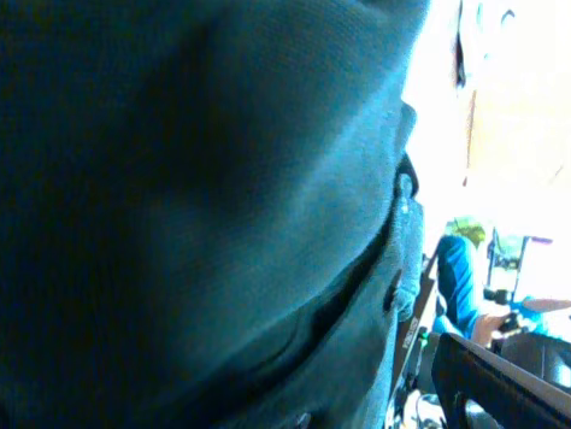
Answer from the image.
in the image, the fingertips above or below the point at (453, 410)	Above.
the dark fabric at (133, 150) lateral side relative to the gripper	Left.
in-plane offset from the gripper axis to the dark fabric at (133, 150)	Left by 24 mm; up by 47 mm.
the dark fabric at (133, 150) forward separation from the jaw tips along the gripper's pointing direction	12 mm.
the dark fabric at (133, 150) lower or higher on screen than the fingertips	Higher.
